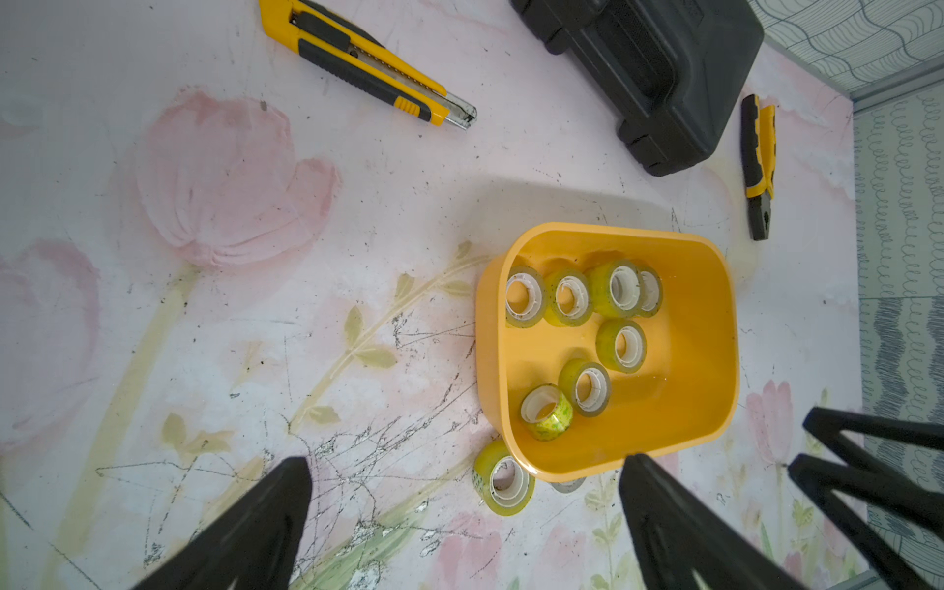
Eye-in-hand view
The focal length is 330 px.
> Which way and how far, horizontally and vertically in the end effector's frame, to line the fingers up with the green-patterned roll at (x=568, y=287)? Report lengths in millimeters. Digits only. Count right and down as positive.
[92, 46]
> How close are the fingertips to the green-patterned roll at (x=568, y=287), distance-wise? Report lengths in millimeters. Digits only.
228
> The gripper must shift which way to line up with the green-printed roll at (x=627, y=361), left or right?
right
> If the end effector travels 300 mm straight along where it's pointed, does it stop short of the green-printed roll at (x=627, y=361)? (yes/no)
no
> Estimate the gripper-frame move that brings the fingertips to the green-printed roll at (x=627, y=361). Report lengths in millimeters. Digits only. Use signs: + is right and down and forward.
[150, 109, 184]
